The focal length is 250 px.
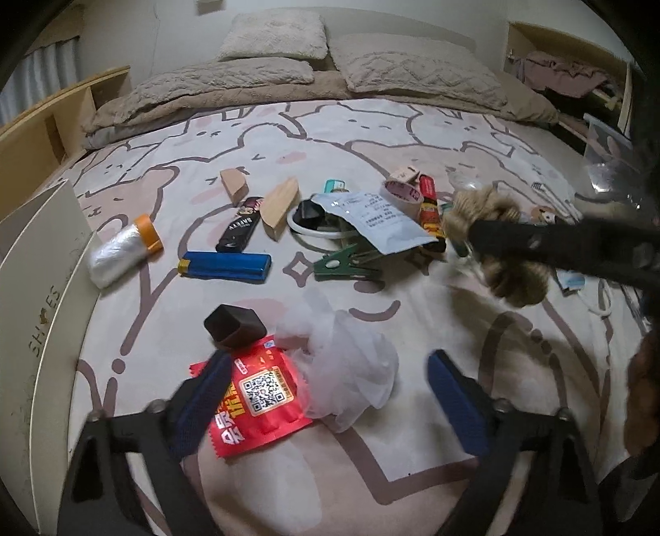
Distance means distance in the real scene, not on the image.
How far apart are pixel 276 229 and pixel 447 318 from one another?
0.522 ft

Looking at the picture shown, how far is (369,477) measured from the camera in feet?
0.342

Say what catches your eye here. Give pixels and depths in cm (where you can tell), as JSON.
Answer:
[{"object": "cream box", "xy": [39, 297]}, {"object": "red sachet", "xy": [256, 391], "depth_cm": 13.3}, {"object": "black lighter", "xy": [239, 230], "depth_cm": 22.0}]

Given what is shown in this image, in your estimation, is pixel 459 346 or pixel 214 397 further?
pixel 459 346

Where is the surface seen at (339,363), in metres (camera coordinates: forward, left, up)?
(0.118, -0.006, -0.038)

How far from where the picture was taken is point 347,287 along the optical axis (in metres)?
0.187

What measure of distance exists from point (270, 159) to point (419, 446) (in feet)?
1.238

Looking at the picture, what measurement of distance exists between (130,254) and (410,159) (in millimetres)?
389

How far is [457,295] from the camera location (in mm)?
180

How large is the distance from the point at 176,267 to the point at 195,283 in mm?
34

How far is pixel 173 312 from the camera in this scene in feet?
0.567

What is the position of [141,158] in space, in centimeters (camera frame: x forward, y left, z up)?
(40.9, 42.1, 28.2)

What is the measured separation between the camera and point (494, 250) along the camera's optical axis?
0.092 meters

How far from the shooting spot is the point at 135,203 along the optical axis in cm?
29.4

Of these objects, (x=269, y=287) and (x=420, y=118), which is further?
(x=420, y=118)

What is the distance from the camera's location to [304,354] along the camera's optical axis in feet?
0.478

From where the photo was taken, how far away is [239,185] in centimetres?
27.0

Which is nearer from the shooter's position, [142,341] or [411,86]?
[142,341]
